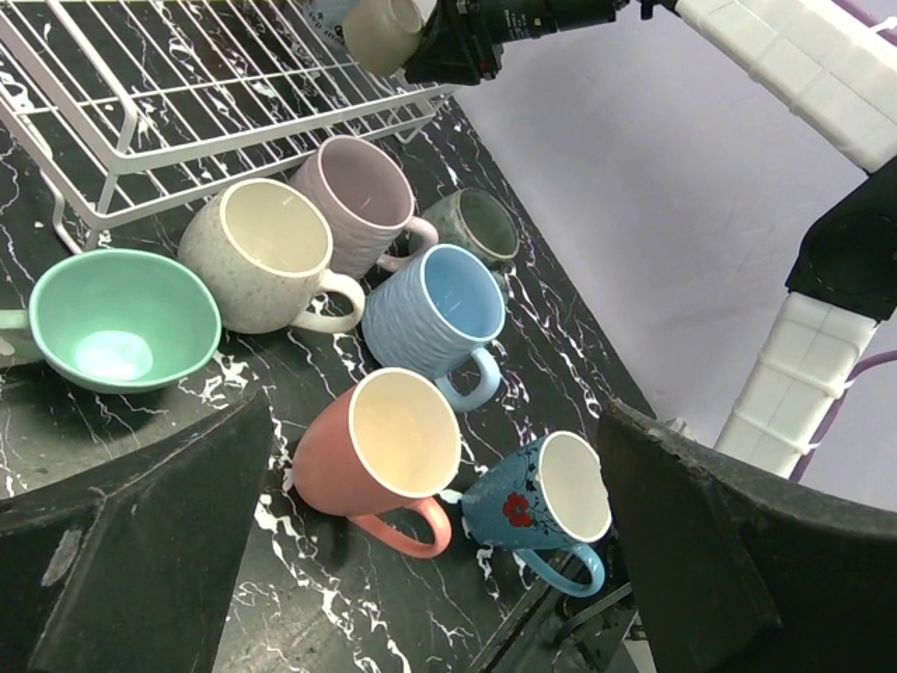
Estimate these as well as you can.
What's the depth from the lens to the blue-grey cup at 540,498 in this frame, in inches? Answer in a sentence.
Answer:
The camera is separated from the blue-grey cup at 540,498 by 15.0 in.
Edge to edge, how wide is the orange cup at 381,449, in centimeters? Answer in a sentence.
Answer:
The breadth of the orange cup at 381,449 is about 9.0 cm.
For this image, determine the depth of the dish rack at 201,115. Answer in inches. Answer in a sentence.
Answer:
Measured from the camera, the dish rack at 201,115 is 18.6 in away.
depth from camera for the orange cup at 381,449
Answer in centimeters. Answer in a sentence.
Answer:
Looking through the camera, the orange cup at 381,449 is about 37.7 cm away.
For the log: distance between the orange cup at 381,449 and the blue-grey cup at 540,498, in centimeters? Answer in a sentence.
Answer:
The distance of the orange cup at 381,449 from the blue-grey cup at 540,498 is about 11.5 cm.
